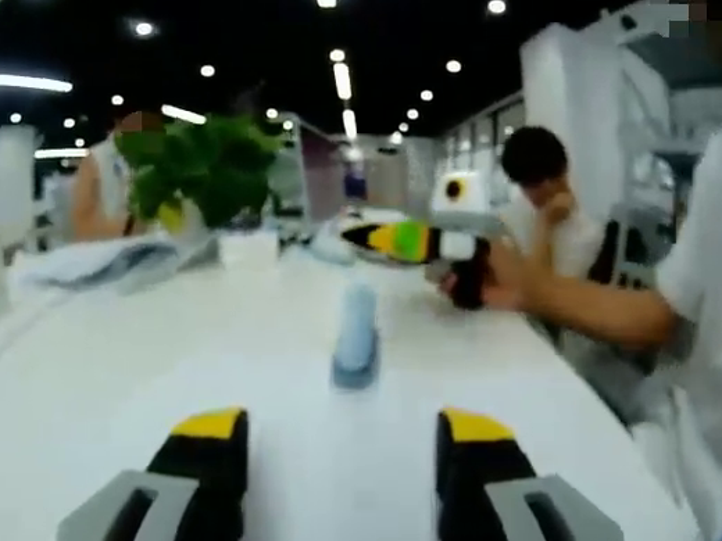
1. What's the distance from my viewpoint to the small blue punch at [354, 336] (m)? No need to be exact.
0.17 meters
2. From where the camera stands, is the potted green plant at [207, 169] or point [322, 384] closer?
point [322, 384]
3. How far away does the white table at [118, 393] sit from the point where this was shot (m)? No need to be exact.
0.14 meters
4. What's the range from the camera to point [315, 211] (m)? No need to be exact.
0.61 meters
